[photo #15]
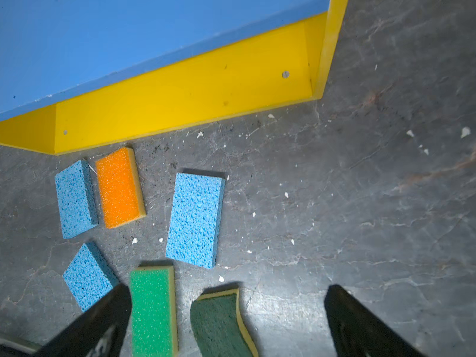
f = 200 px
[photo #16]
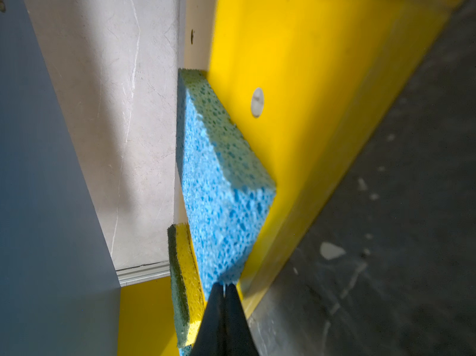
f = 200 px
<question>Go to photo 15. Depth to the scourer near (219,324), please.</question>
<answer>about 9.9 inches</answer>
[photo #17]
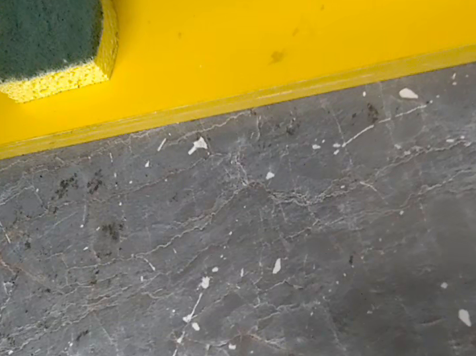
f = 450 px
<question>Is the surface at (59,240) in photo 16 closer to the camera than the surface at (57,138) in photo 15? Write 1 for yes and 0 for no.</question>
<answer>1</answer>
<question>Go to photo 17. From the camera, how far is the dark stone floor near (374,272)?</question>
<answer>about 7.4 inches</answer>
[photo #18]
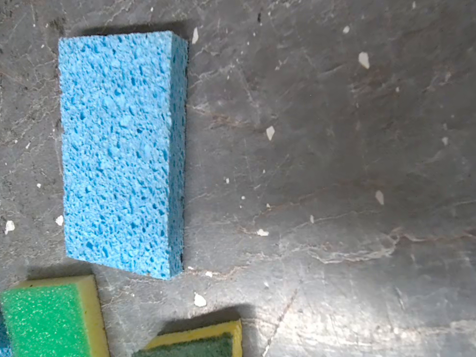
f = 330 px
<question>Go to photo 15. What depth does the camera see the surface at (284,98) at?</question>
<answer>about 10.6 inches</answer>
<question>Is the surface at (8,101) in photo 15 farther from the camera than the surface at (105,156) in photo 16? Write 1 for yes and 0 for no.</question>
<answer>0</answer>
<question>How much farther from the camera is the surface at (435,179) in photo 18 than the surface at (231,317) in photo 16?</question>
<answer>2.7 inches</answer>
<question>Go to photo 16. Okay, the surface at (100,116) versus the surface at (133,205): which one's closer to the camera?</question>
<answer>the surface at (100,116)</answer>
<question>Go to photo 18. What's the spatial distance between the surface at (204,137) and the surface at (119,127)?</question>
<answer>about 1.8 inches</answer>
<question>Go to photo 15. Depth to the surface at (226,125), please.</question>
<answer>about 11.9 inches</answer>
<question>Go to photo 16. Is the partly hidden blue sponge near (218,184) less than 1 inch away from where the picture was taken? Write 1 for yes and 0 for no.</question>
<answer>0</answer>
